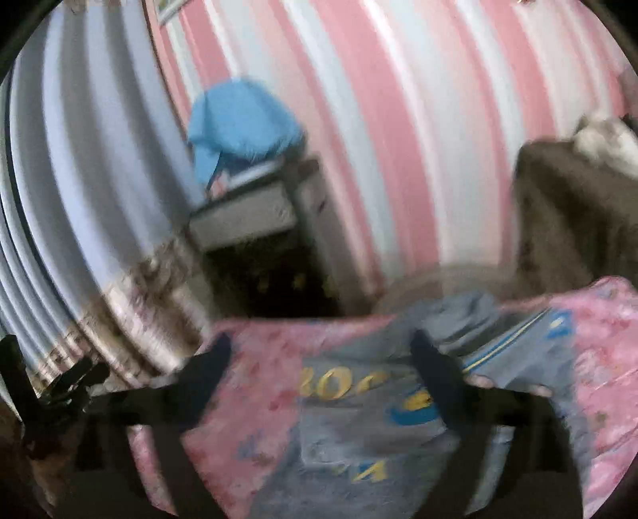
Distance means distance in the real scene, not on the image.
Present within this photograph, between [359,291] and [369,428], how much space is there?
2.511 ft

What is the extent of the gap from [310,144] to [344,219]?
29.7 cm

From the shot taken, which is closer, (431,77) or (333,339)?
(333,339)

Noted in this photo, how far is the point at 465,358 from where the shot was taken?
27.6 cm

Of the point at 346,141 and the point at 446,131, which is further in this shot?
the point at 346,141

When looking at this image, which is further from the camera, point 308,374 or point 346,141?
point 346,141

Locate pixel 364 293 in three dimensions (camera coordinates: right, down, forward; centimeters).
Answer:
(19.3, 12.9, 103.8)

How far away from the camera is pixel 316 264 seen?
25.29 inches

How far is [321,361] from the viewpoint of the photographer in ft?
1.186

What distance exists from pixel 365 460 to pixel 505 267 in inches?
34.67

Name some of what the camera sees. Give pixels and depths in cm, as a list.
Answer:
- jacket (358, 424): 24.9 cm
- pink cloth (258, 359): 46.4 cm

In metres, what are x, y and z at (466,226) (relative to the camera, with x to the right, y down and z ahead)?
(0.508, -0.124, 0.735)

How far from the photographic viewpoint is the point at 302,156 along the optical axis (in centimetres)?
77.2

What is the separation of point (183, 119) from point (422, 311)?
44.58 inches

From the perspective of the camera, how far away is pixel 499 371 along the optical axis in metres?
0.235

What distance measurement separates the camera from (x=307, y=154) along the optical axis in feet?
2.569

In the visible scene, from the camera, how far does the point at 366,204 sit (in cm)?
82.0

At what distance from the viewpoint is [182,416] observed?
0.195 ft
